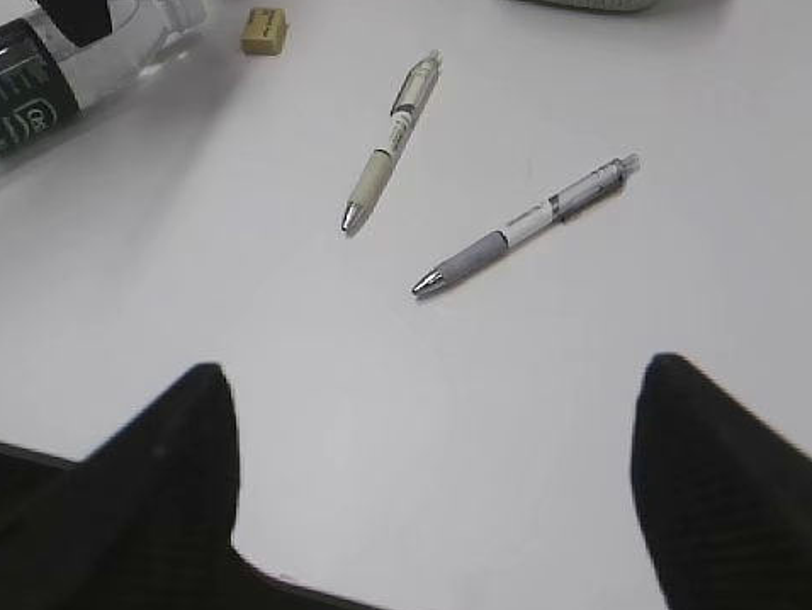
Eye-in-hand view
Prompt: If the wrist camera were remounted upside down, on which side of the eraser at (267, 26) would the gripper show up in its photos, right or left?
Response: Left

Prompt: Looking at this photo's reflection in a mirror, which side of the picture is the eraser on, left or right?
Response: Right

